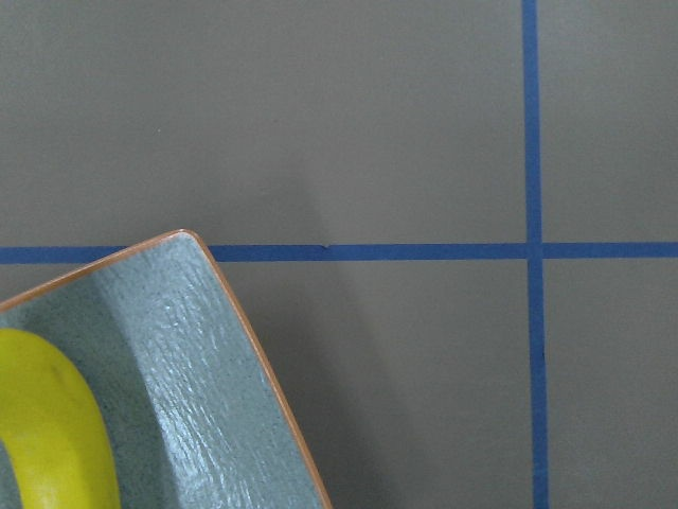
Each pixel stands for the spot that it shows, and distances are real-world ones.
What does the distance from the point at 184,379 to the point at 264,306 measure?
0.247ft

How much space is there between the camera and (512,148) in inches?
13.04

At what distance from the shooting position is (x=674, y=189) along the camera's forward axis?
340 mm

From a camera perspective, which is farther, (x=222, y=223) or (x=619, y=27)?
(x=619, y=27)

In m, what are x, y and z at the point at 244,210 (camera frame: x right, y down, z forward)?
(-0.060, -0.029, 0.313)

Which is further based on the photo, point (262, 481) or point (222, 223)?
point (222, 223)

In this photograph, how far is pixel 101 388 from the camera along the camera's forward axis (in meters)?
0.25

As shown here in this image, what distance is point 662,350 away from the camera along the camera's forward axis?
0.33 meters

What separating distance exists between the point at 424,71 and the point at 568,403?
240mm

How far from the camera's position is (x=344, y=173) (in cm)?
32.0

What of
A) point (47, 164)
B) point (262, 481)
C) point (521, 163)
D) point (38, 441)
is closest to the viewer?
point (38, 441)

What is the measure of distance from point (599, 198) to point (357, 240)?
169mm

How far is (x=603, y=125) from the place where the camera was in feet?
1.11

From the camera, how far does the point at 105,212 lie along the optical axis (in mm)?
306

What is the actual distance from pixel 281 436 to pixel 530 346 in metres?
0.18

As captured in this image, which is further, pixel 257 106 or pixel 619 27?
pixel 619 27

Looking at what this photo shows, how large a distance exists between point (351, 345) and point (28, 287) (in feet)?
0.66

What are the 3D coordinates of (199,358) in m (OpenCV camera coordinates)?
(-0.071, 0.052, 0.249)

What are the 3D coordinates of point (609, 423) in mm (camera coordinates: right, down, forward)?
(180, 111, 327)

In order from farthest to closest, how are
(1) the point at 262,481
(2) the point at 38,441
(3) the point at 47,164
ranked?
1. (3) the point at 47,164
2. (1) the point at 262,481
3. (2) the point at 38,441

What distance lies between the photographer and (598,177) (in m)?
0.34

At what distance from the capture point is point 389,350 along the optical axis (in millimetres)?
317

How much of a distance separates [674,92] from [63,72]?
0.41 metres
